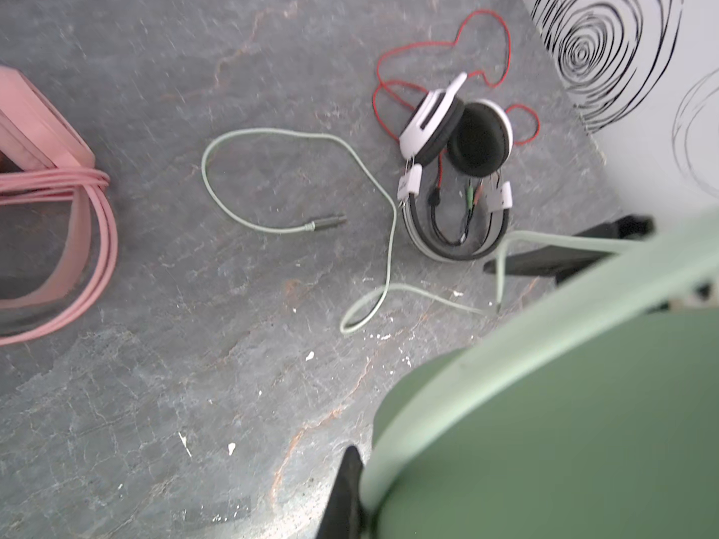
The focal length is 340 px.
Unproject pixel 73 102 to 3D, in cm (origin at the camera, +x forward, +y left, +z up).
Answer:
(39.8, 32.3, 17.8)

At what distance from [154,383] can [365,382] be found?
225 mm

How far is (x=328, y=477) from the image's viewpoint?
0.378 m

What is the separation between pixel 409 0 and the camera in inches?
23.25

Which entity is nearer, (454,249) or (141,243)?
(141,243)

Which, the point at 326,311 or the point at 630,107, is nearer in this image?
the point at 326,311

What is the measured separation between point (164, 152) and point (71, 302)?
0.182 metres

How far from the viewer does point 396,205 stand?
485 mm

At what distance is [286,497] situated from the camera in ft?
1.192

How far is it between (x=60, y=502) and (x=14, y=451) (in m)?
0.059

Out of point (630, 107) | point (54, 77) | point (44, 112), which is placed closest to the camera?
point (44, 112)

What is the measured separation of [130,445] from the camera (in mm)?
339

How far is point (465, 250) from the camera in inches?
19.66

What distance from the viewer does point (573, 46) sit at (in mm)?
680

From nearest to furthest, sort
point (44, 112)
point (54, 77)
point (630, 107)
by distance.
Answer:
1. point (44, 112)
2. point (54, 77)
3. point (630, 107)

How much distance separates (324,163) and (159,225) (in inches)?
8.34

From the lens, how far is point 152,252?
0.385 metres

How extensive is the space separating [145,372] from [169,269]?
0.336 ft

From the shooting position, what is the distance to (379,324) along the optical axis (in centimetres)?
43.6

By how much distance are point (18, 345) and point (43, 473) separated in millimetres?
112

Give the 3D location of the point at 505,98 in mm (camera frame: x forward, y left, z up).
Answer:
(599, -266, 289)

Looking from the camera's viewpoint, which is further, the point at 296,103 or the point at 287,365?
the point at 296,103

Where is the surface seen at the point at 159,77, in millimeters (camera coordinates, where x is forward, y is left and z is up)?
(433, 249, 224)
